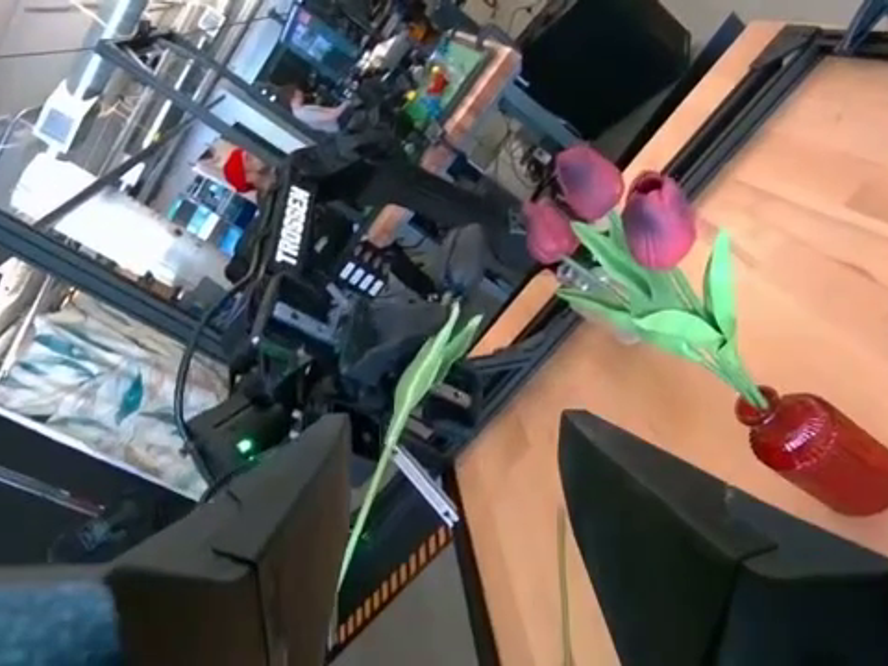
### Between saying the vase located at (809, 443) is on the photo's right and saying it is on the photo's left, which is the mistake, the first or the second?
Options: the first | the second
the second

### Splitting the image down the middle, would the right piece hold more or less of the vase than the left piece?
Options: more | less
more

